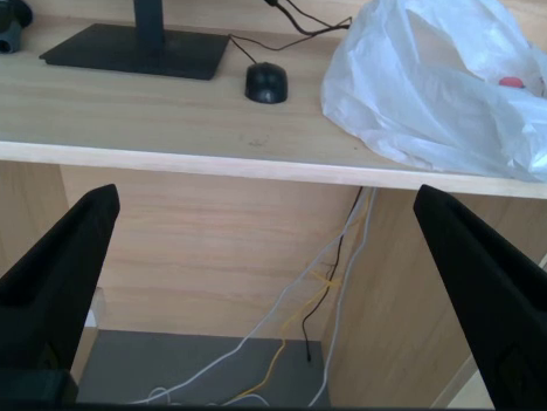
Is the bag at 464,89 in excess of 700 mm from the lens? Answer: no
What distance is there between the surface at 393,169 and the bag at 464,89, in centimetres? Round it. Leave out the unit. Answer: 8
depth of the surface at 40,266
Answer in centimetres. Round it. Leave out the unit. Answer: 9
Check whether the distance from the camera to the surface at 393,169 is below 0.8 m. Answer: yes
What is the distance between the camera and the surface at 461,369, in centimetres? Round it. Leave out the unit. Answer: 58
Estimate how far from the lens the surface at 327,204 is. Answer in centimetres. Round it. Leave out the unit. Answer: 95
